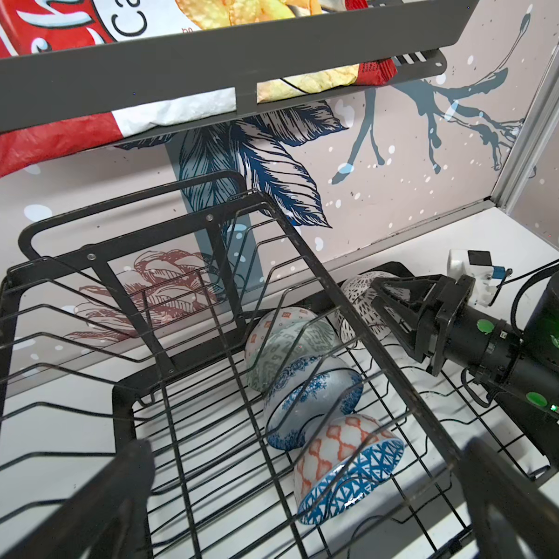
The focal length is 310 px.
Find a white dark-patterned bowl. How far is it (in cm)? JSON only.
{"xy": [297, 404], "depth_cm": 31.6}
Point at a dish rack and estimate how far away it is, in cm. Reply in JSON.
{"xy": [151, 338], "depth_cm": 33.7}
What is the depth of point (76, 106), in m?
0.176
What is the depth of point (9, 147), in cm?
17.9
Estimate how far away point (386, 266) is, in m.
0.477
